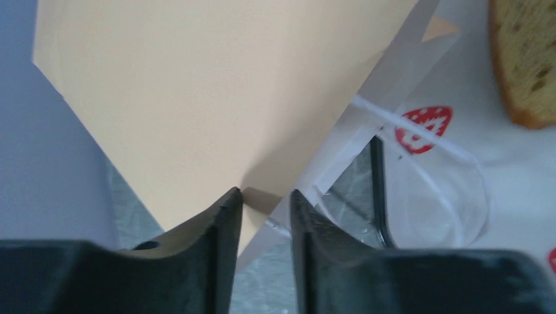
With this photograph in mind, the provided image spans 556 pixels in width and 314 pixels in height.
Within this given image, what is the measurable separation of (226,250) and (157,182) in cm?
11.5

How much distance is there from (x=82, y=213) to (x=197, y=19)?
41.7 centimetres

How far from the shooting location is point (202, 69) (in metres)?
0.146

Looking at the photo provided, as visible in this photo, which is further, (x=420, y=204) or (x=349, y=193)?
(x=349, y=193)

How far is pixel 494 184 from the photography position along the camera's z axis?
0.180m

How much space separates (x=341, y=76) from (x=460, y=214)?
0.146m

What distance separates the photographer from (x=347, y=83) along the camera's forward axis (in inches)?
4.35

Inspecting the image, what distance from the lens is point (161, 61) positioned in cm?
16.1

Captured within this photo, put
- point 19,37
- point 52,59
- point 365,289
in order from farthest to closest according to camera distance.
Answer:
point 19,37 > point 52,59 > point 365,289

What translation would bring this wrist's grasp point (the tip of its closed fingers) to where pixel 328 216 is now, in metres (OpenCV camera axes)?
(0.051, 0.034, 0.100)

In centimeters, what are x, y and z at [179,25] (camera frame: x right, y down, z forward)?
(-5.1, -7.1, 14.9)

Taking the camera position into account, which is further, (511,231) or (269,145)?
(511,231)

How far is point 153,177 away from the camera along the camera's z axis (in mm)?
190

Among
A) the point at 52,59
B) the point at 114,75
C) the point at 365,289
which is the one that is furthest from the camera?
the point at 52,59

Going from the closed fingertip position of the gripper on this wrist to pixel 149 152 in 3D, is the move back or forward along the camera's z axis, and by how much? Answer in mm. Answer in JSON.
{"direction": "forward", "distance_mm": 37}

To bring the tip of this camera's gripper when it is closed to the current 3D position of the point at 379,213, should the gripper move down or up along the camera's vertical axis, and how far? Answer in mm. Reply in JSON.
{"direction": "down", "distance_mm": 23}

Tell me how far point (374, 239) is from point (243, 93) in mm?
167

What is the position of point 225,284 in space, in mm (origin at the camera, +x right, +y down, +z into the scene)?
(-17, 42, 93)

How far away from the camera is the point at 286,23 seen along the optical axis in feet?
0.387

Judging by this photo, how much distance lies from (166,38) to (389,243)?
201 millimetres

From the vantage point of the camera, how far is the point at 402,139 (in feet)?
0.664

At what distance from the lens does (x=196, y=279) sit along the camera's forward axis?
6.2 centimetres

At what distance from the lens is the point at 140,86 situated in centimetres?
17.6

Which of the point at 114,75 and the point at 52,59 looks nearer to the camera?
the point at 114,75

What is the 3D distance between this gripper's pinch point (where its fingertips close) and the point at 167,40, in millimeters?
100

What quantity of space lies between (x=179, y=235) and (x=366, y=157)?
0.572 feet

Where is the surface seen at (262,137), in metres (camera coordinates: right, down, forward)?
(-0.007, -0.010, 0.135)
